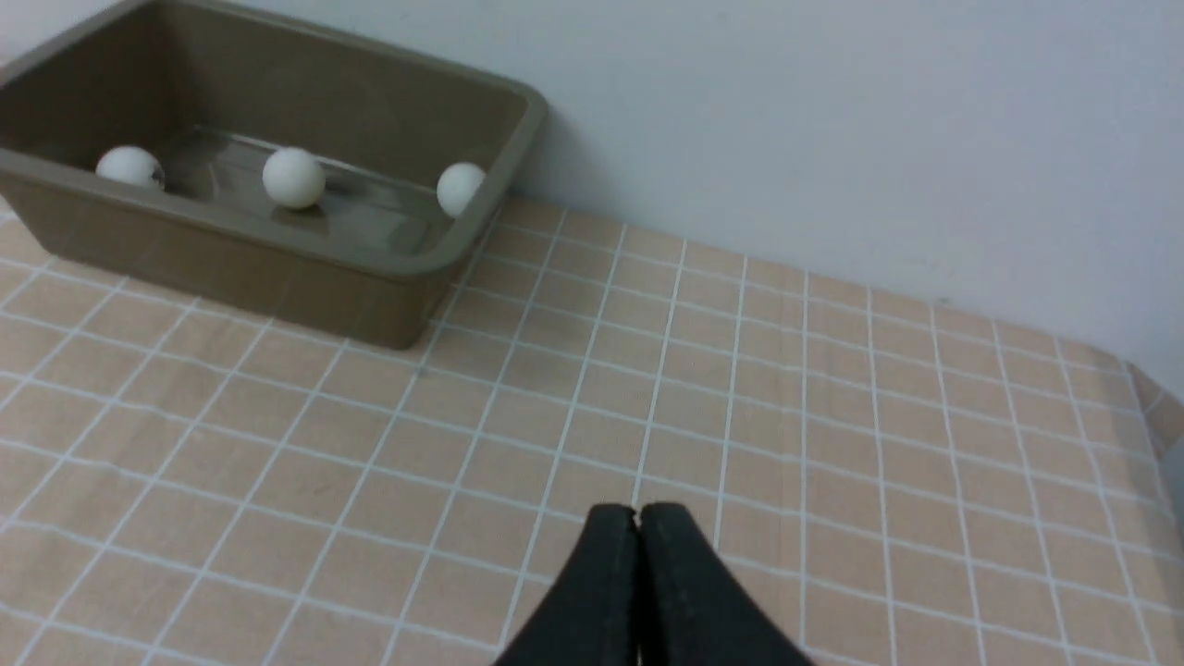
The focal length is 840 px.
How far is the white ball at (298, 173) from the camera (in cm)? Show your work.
Real span ≈ 3.9 cm
Opposite edges: (273, 199), (313, 159)
Apparent span = sqrt((313 - 273)^2 + (199 - 159)^2) = 57 px
Depth = focal length * real span / apparent span = 840 * 3.9 / 57 = 57.5 cm
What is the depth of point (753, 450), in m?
0.511
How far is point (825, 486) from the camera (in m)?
0.500
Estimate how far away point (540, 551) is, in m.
0.435
